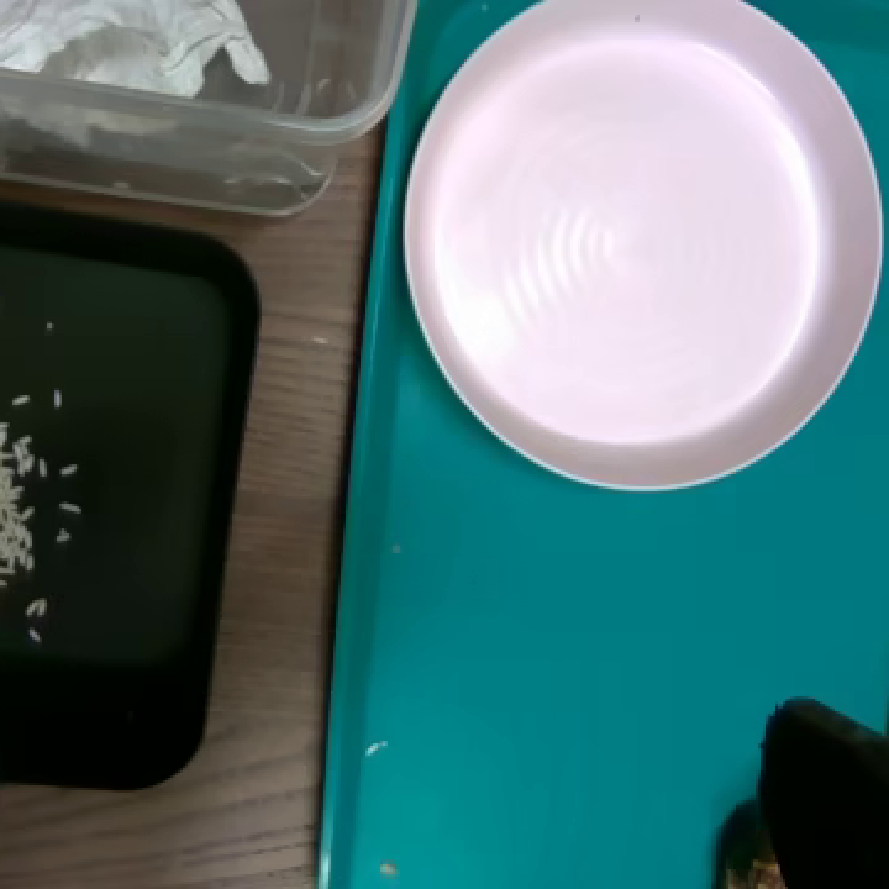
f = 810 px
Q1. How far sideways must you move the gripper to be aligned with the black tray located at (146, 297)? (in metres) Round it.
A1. 0.08 meters left

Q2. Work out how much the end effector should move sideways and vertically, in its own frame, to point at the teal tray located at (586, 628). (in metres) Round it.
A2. 0.08 meters right, 0.14 meters down

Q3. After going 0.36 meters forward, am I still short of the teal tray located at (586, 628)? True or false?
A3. false

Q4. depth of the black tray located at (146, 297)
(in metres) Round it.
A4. 0.29 meters

